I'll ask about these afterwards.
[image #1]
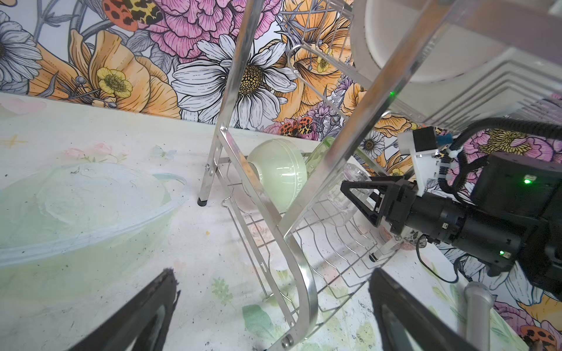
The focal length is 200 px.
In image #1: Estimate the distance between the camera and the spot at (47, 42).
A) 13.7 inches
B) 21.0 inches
A)
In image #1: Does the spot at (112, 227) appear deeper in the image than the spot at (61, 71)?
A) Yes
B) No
B)
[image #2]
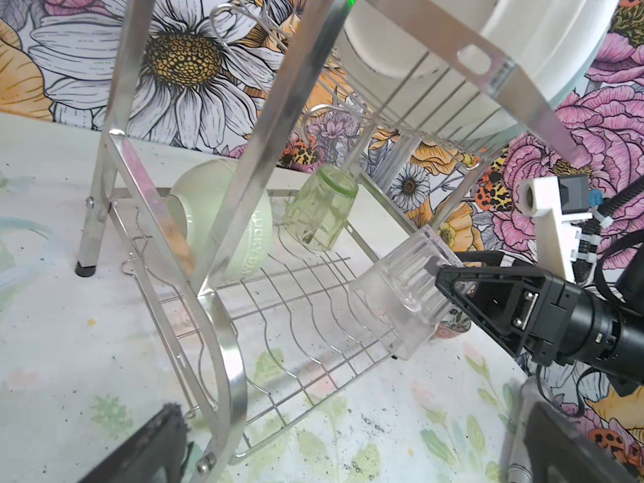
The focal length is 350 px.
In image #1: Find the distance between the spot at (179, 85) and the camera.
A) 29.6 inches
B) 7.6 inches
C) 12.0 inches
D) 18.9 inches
D)
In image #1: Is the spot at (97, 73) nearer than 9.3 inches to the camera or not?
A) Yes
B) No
B)
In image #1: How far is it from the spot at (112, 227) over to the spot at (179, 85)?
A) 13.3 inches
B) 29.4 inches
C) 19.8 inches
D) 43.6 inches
A)
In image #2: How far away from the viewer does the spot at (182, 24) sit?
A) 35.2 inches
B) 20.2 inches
B)
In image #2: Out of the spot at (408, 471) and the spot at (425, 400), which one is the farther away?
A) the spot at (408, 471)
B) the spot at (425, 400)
B)
